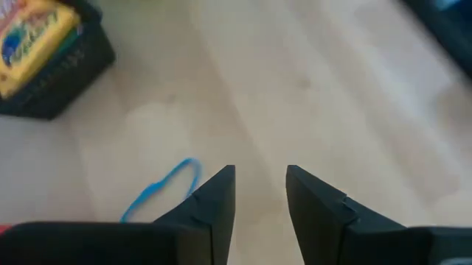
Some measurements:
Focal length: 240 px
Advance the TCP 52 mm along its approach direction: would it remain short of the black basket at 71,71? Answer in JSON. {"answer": true}
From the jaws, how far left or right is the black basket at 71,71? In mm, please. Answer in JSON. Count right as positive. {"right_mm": -148}
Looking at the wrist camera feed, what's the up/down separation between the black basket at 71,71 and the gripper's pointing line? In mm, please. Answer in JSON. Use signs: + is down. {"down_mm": -38}
